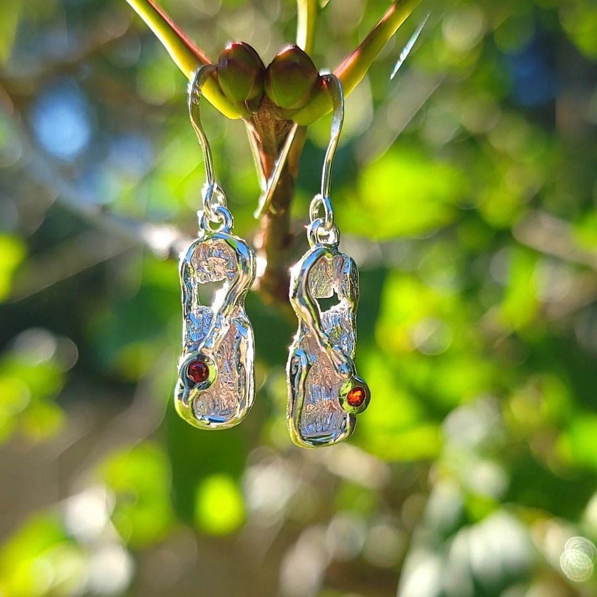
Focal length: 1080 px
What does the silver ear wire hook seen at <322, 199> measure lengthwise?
Estimated 1.9 centimetres.

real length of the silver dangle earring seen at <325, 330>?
Somewhere around 4.1 centimetres.

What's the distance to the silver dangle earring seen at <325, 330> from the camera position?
12.3 centimetres.

